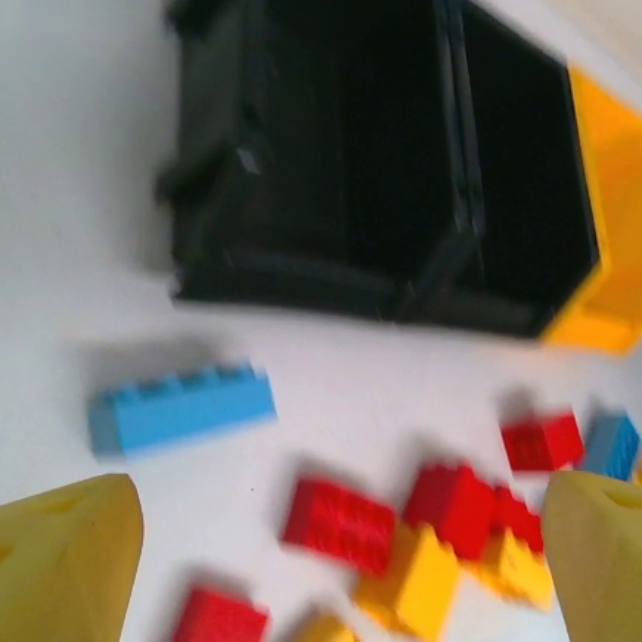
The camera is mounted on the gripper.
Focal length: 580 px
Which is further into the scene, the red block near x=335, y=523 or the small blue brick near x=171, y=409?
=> the red block
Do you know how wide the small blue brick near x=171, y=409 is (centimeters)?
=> approx. 2.4 cm
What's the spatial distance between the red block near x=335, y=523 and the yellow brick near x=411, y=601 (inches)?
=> approx. 1.9 in
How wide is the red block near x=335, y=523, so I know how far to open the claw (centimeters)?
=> approx. 2.9 cm
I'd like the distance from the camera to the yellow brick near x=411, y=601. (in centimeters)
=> approx. 25.5 cm
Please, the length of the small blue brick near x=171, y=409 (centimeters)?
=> approx. 6.8 cm
